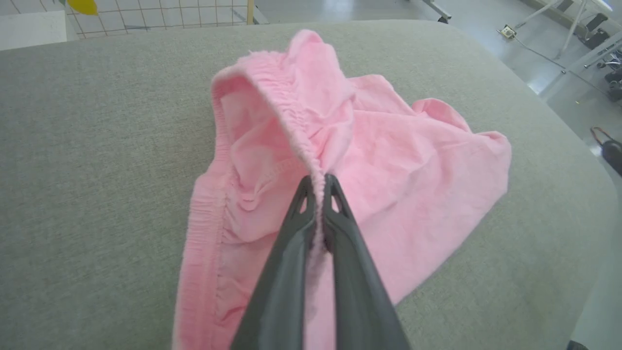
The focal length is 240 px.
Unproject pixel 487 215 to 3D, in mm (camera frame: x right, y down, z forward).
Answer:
(171, 47, 224)

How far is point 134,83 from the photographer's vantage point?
20.0 centimetres

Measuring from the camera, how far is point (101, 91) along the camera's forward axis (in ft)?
0.618

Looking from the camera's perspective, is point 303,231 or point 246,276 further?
point 246,276

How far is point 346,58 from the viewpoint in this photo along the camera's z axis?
0.297 metres

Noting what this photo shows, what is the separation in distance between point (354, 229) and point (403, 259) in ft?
0.395

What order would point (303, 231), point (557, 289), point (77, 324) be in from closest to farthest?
point (303, 231), point (77, 324), point (557, 289)

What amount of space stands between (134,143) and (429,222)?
233mm

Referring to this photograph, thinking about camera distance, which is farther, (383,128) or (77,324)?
(383,128)

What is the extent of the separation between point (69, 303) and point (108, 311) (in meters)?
0.020

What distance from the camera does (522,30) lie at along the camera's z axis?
5.938 ft

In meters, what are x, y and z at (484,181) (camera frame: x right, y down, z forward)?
(0.169, 0.014, 0.225)

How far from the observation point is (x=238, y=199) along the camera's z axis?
0.154 metres

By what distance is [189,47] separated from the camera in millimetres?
246

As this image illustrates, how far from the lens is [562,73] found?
160.2 centimetres

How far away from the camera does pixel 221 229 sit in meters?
0.147

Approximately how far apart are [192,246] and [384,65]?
301 mm

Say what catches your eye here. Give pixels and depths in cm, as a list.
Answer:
- elastic waistband (292, 121): 12.1 cm
